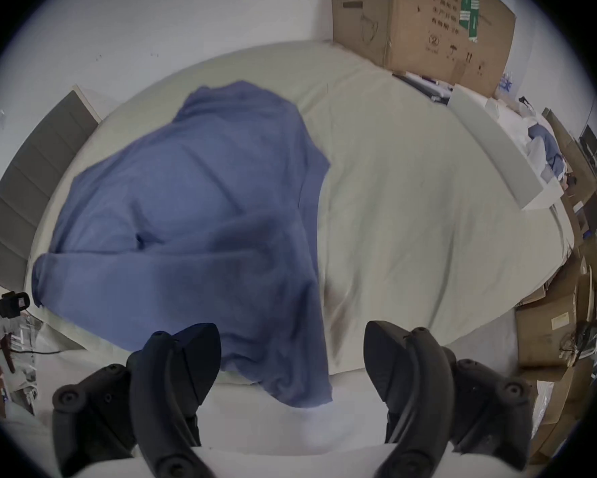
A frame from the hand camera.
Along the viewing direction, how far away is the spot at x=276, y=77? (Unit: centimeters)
32.6cm

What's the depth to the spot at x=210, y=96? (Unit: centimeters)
27.3cm

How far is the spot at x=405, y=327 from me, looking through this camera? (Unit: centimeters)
13.0cm

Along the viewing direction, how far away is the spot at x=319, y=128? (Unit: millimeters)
227mm

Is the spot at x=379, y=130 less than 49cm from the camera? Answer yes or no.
Yes

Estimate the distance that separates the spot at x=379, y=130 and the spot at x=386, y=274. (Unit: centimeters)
19.9cm

